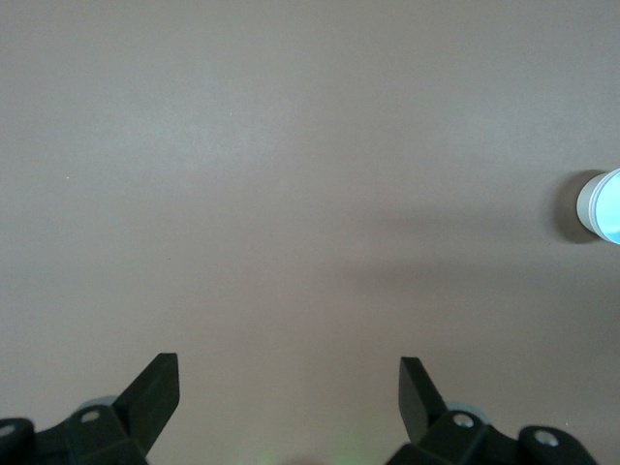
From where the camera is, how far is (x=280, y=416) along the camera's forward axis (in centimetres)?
66.2

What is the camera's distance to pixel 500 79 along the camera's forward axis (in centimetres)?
57.4

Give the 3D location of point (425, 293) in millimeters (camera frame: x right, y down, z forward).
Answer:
(188, 94, 626)

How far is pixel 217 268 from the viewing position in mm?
623

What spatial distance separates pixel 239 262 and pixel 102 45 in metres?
0.394

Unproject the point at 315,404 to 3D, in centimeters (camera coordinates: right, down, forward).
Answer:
(0.4, 29.5, 65.7)

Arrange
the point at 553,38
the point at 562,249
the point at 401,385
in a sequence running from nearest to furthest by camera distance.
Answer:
the point at 401,385
the point at 553,38
the point at 562,249

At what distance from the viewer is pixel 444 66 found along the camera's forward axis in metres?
0.571

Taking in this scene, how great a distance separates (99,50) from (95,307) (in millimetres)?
413

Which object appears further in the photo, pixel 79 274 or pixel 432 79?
pixel 79 274

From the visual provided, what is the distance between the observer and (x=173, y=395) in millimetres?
145

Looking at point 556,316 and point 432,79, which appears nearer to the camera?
point 432,79

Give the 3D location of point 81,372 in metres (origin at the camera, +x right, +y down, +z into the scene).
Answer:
(-0.406, 0.239, 0.653)

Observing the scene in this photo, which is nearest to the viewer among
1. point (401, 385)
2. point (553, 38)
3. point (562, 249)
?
point (401, 385)

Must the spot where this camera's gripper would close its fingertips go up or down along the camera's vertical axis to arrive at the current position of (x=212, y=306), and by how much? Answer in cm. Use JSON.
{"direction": "down", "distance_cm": 5.6}

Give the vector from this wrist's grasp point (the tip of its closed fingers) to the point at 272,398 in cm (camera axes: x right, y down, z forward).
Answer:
(-6.1, 22.2, 49.3)

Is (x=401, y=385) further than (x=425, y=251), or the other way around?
(x=425, y=251)

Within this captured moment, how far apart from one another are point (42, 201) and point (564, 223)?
0.852 m

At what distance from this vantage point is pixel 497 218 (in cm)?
60.7

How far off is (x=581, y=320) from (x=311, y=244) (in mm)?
474

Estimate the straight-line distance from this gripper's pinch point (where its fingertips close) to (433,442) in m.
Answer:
0.081

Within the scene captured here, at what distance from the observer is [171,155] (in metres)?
0.595

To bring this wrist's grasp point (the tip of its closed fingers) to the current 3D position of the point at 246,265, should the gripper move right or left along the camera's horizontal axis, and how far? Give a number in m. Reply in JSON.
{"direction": "left", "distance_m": 0.100}

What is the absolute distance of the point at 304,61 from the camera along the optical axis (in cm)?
57.1

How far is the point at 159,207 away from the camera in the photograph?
608mm

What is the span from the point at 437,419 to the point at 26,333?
0.760 m

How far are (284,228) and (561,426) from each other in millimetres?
597
